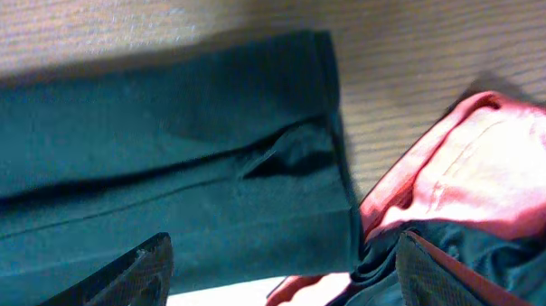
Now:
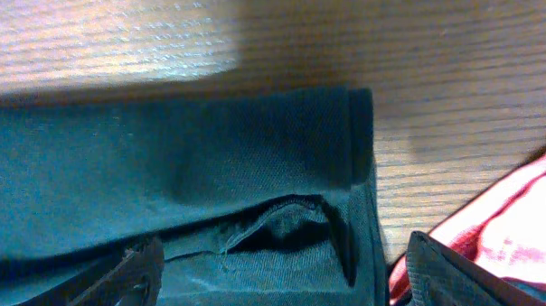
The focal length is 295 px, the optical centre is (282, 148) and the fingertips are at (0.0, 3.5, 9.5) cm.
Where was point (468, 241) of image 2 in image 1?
[407, 189]
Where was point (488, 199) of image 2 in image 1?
[417, 151]
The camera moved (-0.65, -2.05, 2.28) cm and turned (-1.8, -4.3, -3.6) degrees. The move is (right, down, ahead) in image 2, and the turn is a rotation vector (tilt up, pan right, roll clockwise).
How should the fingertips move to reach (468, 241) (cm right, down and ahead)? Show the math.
In image 1: (407, 189)
Lens distortion: small
With the camera's turn undone = (407, 189) rotated by (1.8, 4.3, 3.6) degrees = (431, 190)
Shift in y = 190 - 241 = -51 px
Pixels from centre = 190 - 148 = 42 px
Depth = (focal length * move down - pixels from centre * move ahead) / shift = (295 * (-2.05) - 42 * 2.28) / (-51) = (-604.75 - 95.76) / (-51) = -700.51 / (-51) = 13.7 cm
Right of the camera ≈ 8.8 cm
Down from the camera ≈ 4.4 cm
From the fingertips = (right, down, depth) - fingertips = (8.8, 4.4, 13.7) - (0.0, 3.5, 9.5) = (8.8, 0.9, 4.2) cm
Between the fingers? no
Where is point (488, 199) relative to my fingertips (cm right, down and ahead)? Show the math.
In image 1: (417, 151)
Lens distortion: small
With the camera's turn undone = (417, 151) rotated by (1.8, 4.3, 3.6) degrees = (445, 151)
Shift in y = 151 - 199 = -48 px
Pixels from centre = 151 - 148 = 3 px
Depth = (focal length * move down - pixels from centre * move ahead) / shift = (295 * (-2.05) - 3 * 2.28) / (-48) = (-604.75 - 6.84) / (-48) = -611.59 / (-48) = 12.7 cm
Right of the camera ≈ 9.0 cm
Down from the camera ≈ 2.3 cm
From the fingertips = (right, down, depth) - fingertips = (9.0, 2.3, 12.7) - (0.0, 3.5, 9.5) = (9.0, -1.2, 3.2) cm
Between the fingers? no
